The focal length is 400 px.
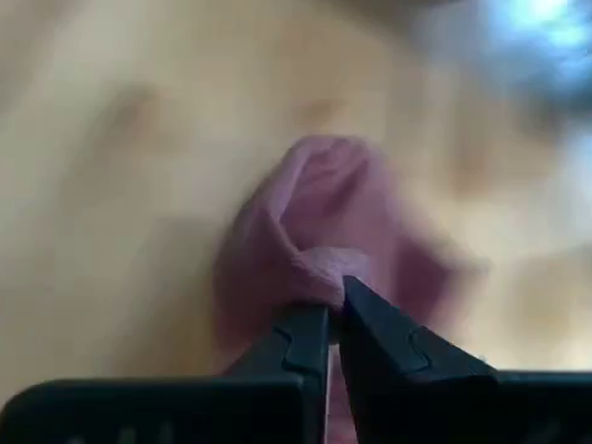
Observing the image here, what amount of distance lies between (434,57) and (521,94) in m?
0.118

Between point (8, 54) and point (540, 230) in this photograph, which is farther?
point (540, 230)

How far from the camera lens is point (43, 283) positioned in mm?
175

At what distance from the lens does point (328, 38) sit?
0.307m

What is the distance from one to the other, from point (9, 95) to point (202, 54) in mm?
109

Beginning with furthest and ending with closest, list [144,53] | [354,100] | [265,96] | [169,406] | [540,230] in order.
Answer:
1. [540,230]
2. [354,100]
3. [265,96]
4. [144,53]
5. [169,406]

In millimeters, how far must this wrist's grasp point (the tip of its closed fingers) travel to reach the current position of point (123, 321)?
121

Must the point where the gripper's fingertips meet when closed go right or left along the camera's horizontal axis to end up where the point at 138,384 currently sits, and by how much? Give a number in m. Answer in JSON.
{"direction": "left", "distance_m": 0.024}

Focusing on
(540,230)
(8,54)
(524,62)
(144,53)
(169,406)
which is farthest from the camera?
(524,62)

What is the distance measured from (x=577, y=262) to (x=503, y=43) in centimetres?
24.1

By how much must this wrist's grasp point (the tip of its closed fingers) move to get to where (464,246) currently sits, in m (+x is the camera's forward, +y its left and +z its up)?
(0.192, -0.116, 0.001)

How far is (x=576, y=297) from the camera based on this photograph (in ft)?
1.124

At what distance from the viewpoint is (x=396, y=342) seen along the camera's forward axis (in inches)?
2.65

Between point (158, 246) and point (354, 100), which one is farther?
point (354, 100)

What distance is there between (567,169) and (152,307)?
0.416m

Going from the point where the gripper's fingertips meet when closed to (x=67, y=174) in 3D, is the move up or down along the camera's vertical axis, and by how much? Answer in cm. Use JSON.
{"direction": "up", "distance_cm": 4.2}

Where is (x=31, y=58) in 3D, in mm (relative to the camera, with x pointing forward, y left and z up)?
(203, 136, 84)

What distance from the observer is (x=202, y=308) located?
20.2 centimetres

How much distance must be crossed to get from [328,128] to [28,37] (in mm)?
180

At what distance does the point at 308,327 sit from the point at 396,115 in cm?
27.3

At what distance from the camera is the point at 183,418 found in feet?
0.115

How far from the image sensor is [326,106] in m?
0.284

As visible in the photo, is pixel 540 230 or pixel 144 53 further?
pixel 540 230

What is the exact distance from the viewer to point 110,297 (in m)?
0.185

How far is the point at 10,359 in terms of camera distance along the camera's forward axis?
161mm

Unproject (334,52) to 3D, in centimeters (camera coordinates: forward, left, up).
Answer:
(30.6, -3.0, 13.0)

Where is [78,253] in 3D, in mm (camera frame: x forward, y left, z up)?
(185, 101, -15)
